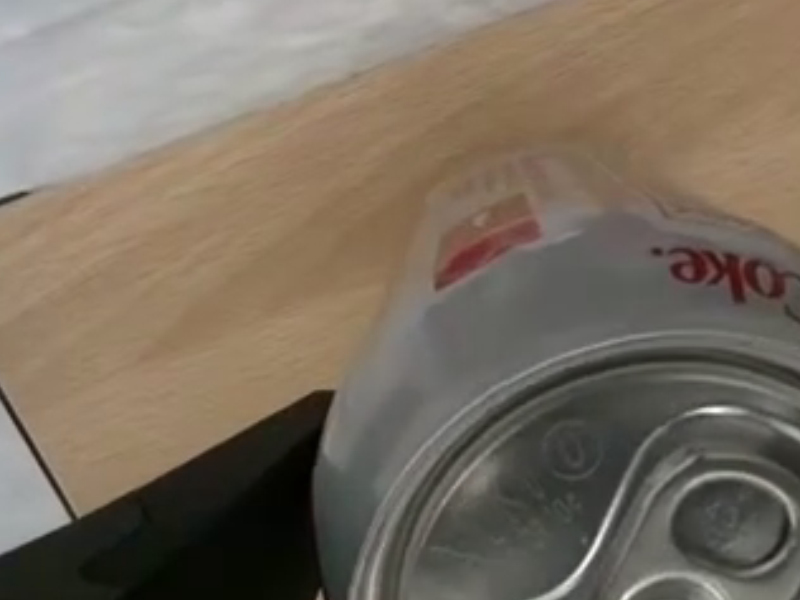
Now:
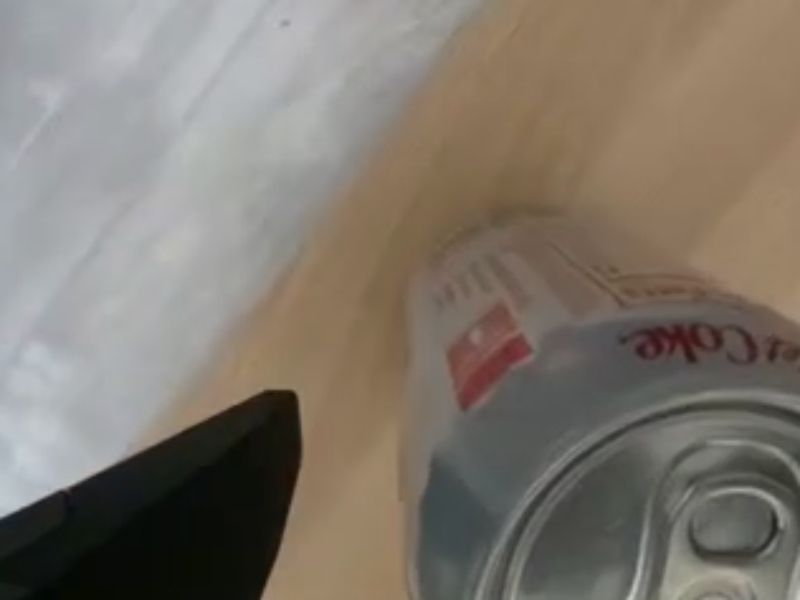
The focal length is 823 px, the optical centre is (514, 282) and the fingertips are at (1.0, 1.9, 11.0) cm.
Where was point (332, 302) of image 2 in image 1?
[361, 140]
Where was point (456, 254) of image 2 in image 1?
[494, 159]
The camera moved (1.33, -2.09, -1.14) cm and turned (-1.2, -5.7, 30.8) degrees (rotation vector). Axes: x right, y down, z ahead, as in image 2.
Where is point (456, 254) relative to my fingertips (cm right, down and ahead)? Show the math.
In image 1: (494, 159)
Lens distortion: small
Without the rotation = (494, 159) rotated by (1.2, 5.7, -30.8) degrees = (507, 148)
Disparity in y = 148 - 254 = -106 px
Pixels from centre = 148 - 282 = -134 px
Depth = (focal length · move down - pixels from centre · move ahead) / disparity = (823 · (-2.09) - (-134) · (-1.14)) / (-106) = (-1720.07 - 152.76) / (-106) = -1872.83 / (-106) = 17.7 cm
Right of the camera = (x - centre x) · depth / focal length = (456 - 514) · 17.7 / 823 = -1.2 cm
Down from the camera = (y - centre y) · depth / focal length = (254 - 282) · 17.7 / 823 = -0.6 cm
From the fingertips = (right, down, depth) - fingertips = (-1.2, -0.6, 17.7) - (1.0, 1.9, 11.0) = (-2.2, -2.5, 6.7) cm
Between the fingers? no
